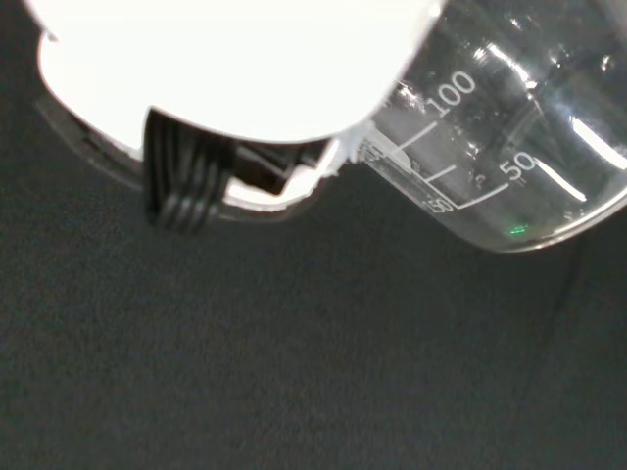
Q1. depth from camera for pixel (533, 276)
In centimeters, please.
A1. 33.6 centimeters

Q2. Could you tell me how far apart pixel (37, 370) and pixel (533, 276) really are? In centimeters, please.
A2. 25.4 centimeters

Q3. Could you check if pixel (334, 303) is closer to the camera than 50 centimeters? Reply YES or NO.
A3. YES

